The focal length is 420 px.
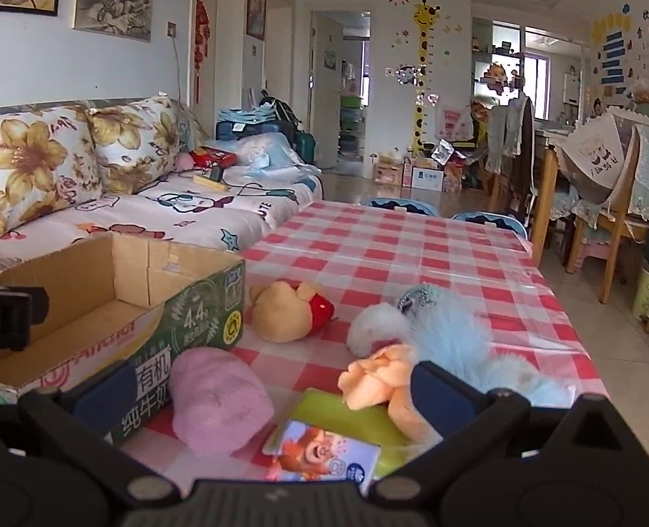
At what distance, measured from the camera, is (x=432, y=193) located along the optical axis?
3.983 metres

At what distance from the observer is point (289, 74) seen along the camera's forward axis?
13.119 feet

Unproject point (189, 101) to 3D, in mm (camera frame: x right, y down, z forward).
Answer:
(-778, -962, 2271)

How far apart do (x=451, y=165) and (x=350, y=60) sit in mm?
2012

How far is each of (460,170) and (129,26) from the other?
3293mm

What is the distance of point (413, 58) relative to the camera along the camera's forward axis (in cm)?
388.6

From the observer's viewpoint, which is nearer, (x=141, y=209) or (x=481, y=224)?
(x=481, y=224)

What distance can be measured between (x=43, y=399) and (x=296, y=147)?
217.2 cm

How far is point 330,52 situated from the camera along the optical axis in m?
4.516

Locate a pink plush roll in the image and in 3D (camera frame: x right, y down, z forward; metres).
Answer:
(219, 398), at (-0.071, 0.094, 0.275)

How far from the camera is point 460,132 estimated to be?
3.917m

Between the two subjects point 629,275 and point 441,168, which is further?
point 441,168

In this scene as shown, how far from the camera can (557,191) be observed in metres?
2.013

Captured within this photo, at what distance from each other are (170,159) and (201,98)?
1.417 meters

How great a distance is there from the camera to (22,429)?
0.067 m

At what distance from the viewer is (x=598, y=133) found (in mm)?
1556

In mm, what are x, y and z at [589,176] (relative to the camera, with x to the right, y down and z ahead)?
(1274, -408, 1694)

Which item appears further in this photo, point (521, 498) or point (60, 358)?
point (60, 358)
